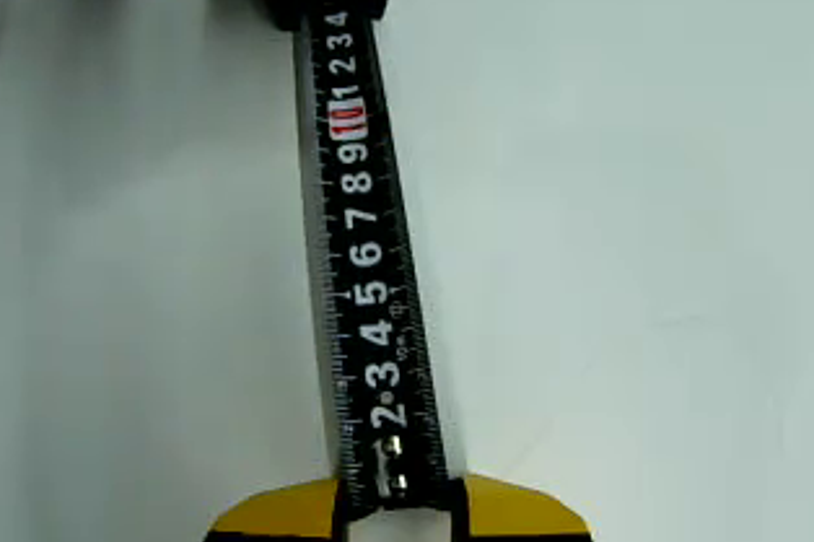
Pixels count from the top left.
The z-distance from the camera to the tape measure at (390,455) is 10.8 centimeters.
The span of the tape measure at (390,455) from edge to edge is 2.4 centimeters.
